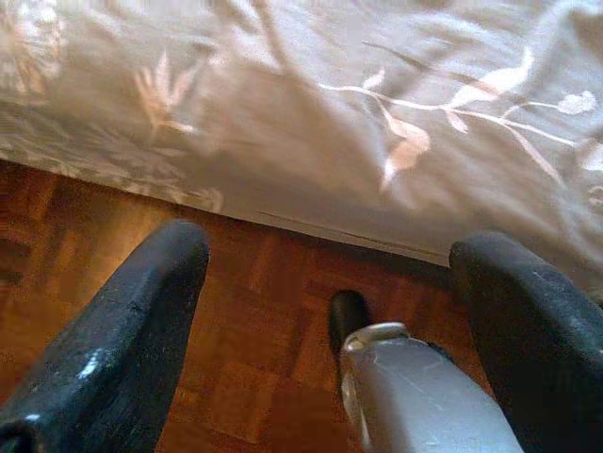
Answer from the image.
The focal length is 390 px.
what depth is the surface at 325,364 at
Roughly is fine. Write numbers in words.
Twenty-seven inches.
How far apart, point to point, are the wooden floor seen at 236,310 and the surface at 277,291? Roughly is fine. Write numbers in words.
Three inches.
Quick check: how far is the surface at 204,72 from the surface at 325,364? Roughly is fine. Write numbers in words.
Twenty-two inches.
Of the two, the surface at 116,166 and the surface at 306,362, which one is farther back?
The surface at 306,362.
